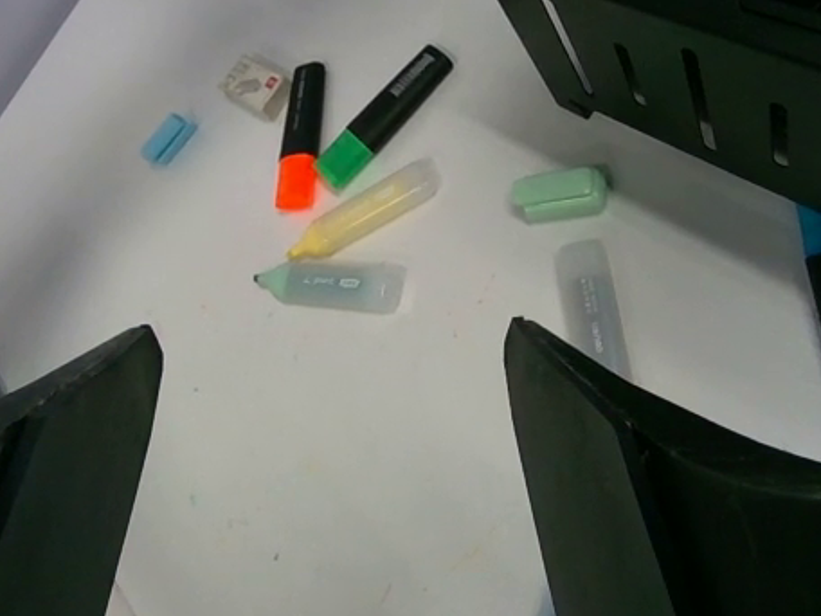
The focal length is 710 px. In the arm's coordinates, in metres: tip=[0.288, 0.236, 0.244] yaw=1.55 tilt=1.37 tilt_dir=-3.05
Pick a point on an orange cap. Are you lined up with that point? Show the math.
Orange cap: at (299, 168)
Going straight down, the gripper lands at: (589, 475)
Gap right in the image ≈ -0.145 m
Gap up in the image ≈ 0.198 m
Image right, in the arm's axes = (cos(yaw), sin(yaw)) = (cos(1.55), sin(1.55)) = (0.021, 1.000)
Image up, in the arm's axes = (-sin(yaw), cos(yaw)) = (-1.000, 0.021)
Move = gap right × image right + gap up × image up = -0.145 × (0.021, 1.000) + 0.198 × (-1.000, 0.021) = (-0.201, -0.141) m
New position = tip + move = (0.288, 0.236) + (-0.201, -0.141) = (0.087, 0.095) m
Distance to move = √((-0.201)² + (-0.141)²) = 0.246 m
Lined up (within 0.02 m)? 0.246 ≥ 0.02, so no
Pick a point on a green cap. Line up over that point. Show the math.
Green cap: at (346, 155)
Going straight down, the gripper lands at: (589, 475)
Gap right in the image ≈ -0.109 m
Gap up in the image ≈ 0.194 m
Image right, in the arm's axes = (cos(yaw), sin(yaw)) = (cos(1.55), sin(1.55)) = (0.021, 1.000)
Image up, in the arm's axes = (-sin(yaw), cos(yaw)) = (-1.000, 0.021)
Move = gap right × image right + gap up × image up = -0.109 × (0.021, 1.000) + 0.194 × (-1.000, 0.021) = (-0.196, -0.105) m
New position = tip + move = (0.288, 0.236) + (-0.196, -0.105) = (0.092, 0.131) m
Distance to move = √((-0.196)² + (-0.105)²) = 0.222 m
Already lined up (within 0.02 m)? 0.222 ≥ 0.02, so no
